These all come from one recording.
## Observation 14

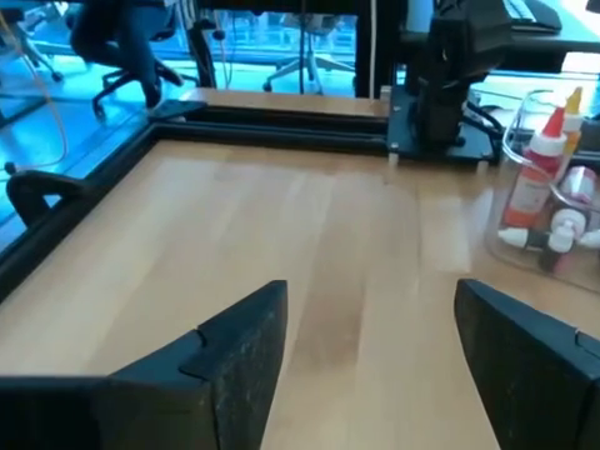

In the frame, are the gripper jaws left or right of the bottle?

left

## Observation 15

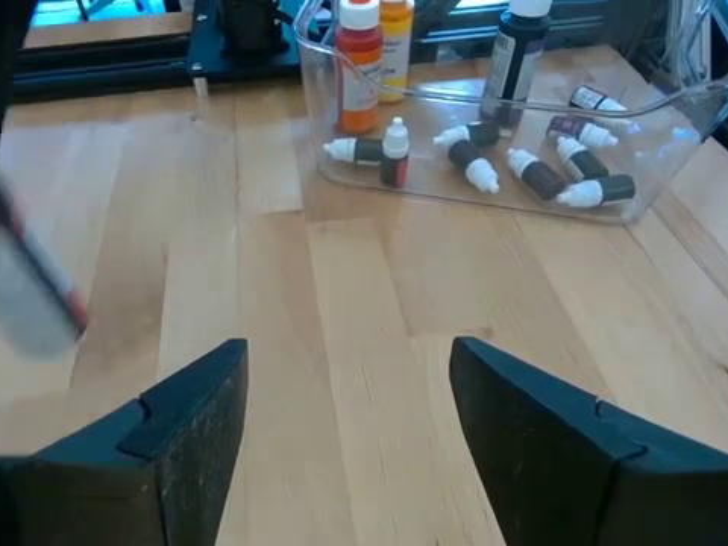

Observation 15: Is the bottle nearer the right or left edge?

right

